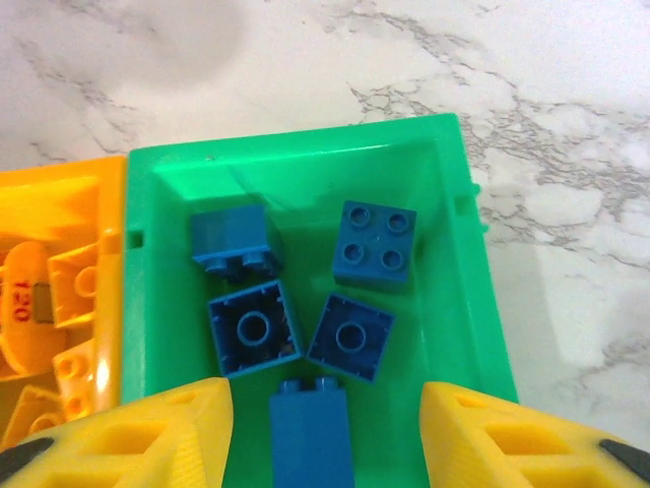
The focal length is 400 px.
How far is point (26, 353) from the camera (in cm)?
17.6
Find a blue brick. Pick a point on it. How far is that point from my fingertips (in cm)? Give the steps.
Where the fingertips would meet: pixel (327, 401), depth ≈ 9.3 cm
Blue brick: pixel (310, 436), depth ≈ 15.7 cm
Ahead = object depth - fingertip depth = 15.7 - 9.3 = 6.4 cm
Right of the fingertips ≈ -0.6 cm
Down from the fingertips ≈ 3.9 cm
Total distance = sqrt(ahead^2 + right^2 + down^2) = sqrt(6.4^2 + (-0.6)^2 + 3.9^2) = 7.5 cm
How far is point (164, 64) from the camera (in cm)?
25.2
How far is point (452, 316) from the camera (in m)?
0.140
